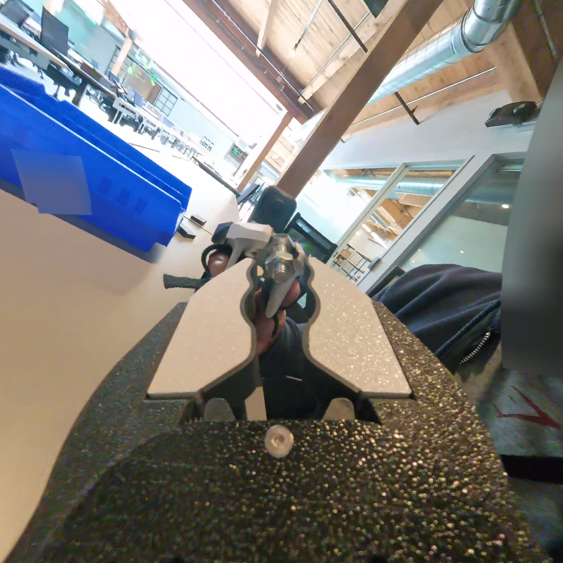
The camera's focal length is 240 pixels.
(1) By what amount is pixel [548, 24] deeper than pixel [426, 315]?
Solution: 1.34 meters
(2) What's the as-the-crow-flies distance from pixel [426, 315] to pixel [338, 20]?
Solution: 4.74 meters
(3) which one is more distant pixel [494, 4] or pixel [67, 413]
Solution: pixel [494, 4]
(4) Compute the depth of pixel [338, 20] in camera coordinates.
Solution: 3.27 meters
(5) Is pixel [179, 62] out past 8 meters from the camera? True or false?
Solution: false
